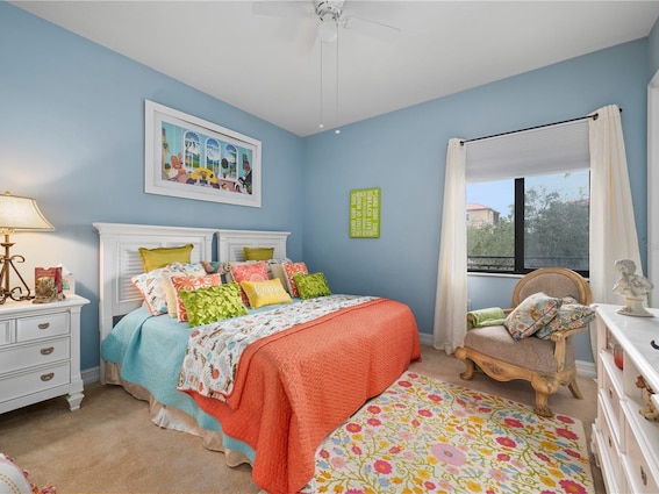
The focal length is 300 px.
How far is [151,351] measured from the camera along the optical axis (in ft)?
6.82

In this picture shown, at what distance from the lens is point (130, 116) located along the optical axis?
267cm

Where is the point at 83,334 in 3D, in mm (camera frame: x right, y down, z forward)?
(-2025, 715, 2395)

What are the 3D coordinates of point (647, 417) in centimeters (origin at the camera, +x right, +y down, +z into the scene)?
(112, 60, 113)

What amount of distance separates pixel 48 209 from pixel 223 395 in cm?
201

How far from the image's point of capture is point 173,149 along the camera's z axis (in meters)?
2.97

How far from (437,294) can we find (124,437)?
295cm

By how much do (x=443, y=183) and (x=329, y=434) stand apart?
9.02ft

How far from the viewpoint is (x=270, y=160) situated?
4.08 metres

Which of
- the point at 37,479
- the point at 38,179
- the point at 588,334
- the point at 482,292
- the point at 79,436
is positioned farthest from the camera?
the point at 482,292

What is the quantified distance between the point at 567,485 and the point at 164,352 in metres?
2.35

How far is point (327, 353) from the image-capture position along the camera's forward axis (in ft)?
5.87

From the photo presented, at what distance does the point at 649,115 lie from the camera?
246 cm

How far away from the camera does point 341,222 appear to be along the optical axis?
424 cm

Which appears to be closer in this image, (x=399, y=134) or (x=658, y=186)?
(x=658, y=186)

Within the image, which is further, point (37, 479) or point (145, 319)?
point (145, 319)

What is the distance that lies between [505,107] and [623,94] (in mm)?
845

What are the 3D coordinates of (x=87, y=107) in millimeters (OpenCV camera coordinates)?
(-1997, -1149, 2408)

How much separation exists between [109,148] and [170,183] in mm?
565

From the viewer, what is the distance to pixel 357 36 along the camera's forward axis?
2.44 metres

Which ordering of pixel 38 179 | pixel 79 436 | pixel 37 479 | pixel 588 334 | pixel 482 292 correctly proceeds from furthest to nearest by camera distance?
pixel 482 292, pixel 588 334, pixel 38 179, pixel 79 436, pixel 37 479

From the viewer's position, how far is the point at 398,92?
3326 millimetres

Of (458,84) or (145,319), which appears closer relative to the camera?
(145,319)
